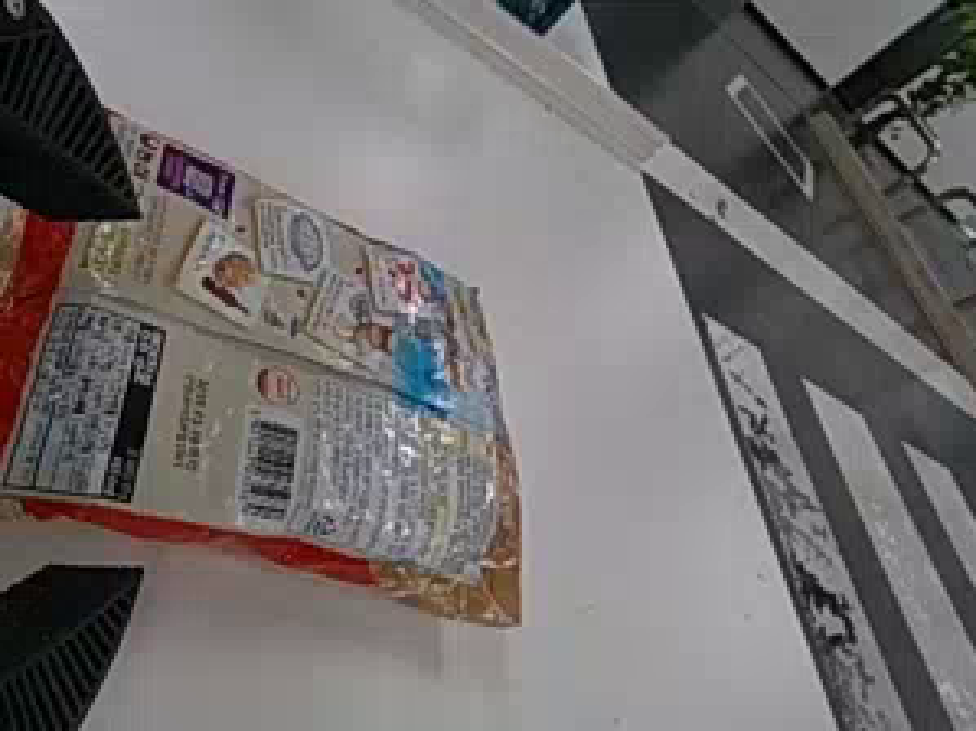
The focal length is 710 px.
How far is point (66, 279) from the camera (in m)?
0.224
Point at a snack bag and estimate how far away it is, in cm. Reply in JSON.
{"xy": [223, 383], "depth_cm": 23.5}
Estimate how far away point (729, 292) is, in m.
3.099
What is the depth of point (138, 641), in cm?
22.1
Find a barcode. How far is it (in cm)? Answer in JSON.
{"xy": [275, 438], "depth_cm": 23.4}
